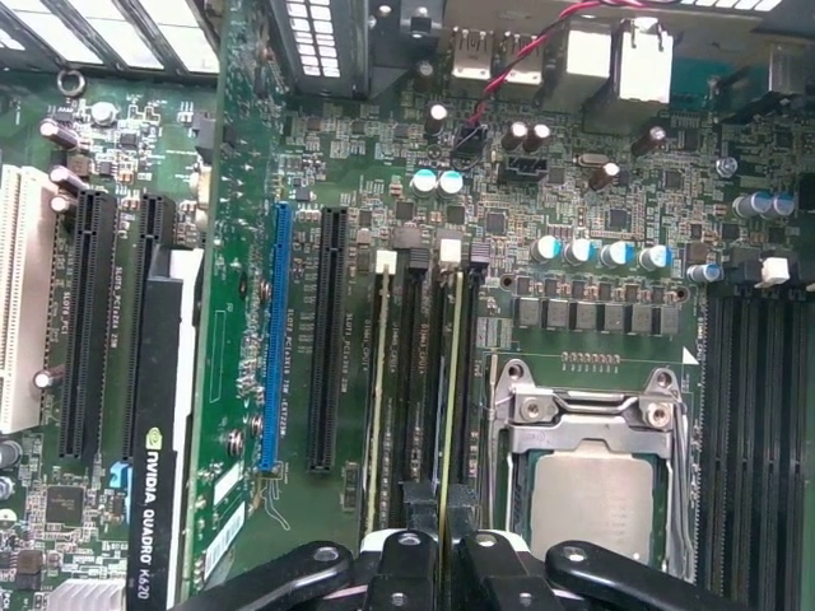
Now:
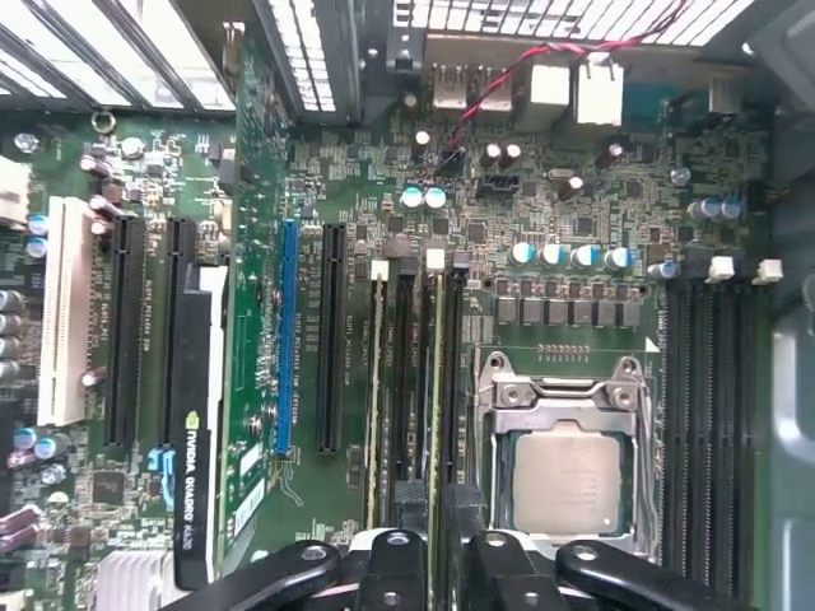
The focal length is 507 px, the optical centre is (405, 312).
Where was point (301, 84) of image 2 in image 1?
[300, 40]
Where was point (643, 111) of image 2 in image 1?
[689, 91]
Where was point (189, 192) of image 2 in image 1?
[168, 167]
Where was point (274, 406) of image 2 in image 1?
[259, 417]
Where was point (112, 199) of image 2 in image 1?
[79, 171]
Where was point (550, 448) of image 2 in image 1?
[574, 471]
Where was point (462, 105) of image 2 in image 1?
[486, 75]
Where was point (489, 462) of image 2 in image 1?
[504, 485]
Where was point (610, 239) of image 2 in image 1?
[646, 236]
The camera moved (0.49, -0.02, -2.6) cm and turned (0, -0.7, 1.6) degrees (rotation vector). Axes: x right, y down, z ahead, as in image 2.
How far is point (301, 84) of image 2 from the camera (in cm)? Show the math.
In image 1: (300, 40)
Lens distortion: small
Corrected for the turn = (300, 40) rotated by (0, 0.7, -1.6) degrees = (299, 44)
Parallax in y = 44 − 84 = -40 px
Pixels from centre = 44 − 312 = -268 px
Depth = (focal length × move down − pixels from centre × move ahead) / parallax = (507 × (-0.02) − (-268) × (-2.6)) / (-40) = (-10.14 − 696.8) / (-40) = -706.94 / (-40) = 17.7 cm
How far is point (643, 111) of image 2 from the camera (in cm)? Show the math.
In image 1: (689, 91)
Lens distortion: small
Corrected for the turn = (689, 91) rotated by (0, 0.7, -1.6) degrees = (691, 81)
Parallax in x = 691 − 643 = 48 px
Pixels from centre = 691 − 405 = 286 px
Depth = (focal length × move right − pixels from centre × move ahead) / parallax = (507 × 0.49 − 286 × (-2.6)) / 48 = (248.43 − (-743.6)) / 48 = 992.03 / 48 = 20.7 cm
